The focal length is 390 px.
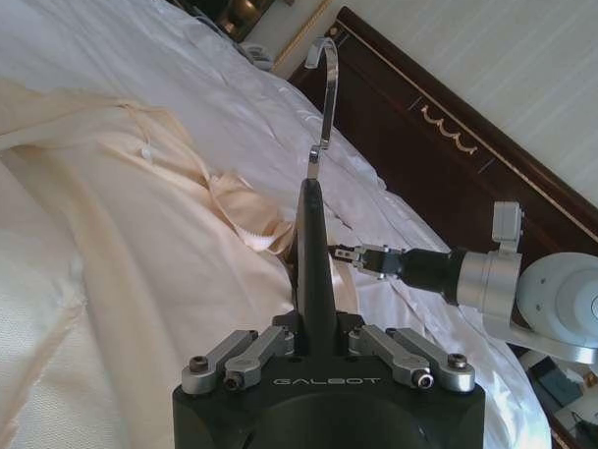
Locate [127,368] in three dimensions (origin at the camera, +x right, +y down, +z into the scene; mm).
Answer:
(-101, 85, 222)

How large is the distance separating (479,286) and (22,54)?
54.0 cm

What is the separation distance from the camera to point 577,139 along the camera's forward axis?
1.659 m

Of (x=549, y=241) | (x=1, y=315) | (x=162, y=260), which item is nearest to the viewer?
(x=1, y=315)

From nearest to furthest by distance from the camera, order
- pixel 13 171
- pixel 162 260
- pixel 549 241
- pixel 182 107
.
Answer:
pixel 13 171, pixel 162 260, pixel 182 107, pixel 549 241

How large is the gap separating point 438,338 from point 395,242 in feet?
0.880

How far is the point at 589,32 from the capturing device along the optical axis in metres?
1.688

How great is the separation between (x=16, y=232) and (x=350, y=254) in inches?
14.67

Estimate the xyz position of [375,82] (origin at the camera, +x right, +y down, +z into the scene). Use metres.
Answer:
(0.417, -0.775, 2.125)

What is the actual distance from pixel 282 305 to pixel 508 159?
168.7cm

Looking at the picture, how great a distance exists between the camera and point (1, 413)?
0.475ft

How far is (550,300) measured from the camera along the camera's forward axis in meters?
0.362

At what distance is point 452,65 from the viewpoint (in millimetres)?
1972

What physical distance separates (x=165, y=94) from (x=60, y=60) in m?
0.208

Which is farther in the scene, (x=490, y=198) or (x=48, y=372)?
(x=490, y=198)

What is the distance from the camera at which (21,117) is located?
28.6 cm

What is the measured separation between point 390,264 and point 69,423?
0.368m

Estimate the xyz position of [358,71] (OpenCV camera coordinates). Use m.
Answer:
(0.335, -0.857, 2.184)

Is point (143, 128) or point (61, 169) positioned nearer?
point (61, 169)

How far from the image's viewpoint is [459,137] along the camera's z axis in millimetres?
1872

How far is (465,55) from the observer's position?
1.942m

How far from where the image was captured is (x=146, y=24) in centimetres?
100.5

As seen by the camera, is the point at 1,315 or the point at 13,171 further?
the point at 13,171
